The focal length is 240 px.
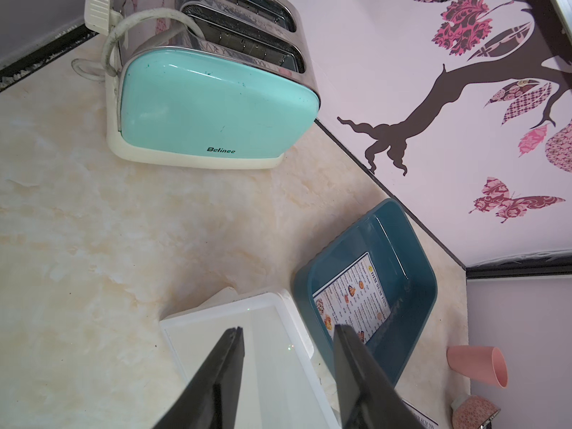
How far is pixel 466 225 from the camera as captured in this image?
0.758 m

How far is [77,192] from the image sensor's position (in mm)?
298

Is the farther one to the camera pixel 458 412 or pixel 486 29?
pixel 458 412

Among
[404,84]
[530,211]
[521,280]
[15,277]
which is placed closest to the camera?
[15,277]

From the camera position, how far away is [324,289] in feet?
1.536

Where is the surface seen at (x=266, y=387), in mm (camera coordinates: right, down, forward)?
(-17, 144, 218)

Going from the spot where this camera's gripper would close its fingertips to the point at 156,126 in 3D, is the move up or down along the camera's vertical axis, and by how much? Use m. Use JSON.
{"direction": "up", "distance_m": 0.144}

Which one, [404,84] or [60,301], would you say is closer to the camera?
[60,301]

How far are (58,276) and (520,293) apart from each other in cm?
112.3

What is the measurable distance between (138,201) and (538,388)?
1024 mm

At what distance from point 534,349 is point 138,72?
3.487 feet

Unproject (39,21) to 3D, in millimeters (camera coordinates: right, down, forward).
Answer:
(-335, -245, 319)

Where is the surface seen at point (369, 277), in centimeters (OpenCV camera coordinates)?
(18.9, 13.2, 54.5)

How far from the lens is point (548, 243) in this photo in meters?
0.703

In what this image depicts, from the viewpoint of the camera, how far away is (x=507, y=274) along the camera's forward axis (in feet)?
2.612

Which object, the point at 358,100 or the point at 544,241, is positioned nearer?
the point at 358,100

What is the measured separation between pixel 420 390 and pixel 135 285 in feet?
2.062

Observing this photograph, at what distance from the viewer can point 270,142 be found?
1.208 ft

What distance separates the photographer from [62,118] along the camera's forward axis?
1.006 ft

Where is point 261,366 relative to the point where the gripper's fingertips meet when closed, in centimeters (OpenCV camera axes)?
(-2.2, 7.8, 11.8)

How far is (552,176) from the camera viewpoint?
21.68 inches

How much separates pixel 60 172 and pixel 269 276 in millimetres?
315

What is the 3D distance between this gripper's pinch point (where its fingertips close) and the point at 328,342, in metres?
0.327

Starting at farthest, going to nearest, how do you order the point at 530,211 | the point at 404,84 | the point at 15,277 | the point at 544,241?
the point at 544,241, the point at 530,211, the point at 404,84, the point at 15,277

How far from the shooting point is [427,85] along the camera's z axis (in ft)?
1.602

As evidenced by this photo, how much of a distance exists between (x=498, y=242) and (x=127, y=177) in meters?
1.005

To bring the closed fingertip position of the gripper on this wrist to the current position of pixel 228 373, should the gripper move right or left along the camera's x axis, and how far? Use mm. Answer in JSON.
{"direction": "left", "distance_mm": 18}
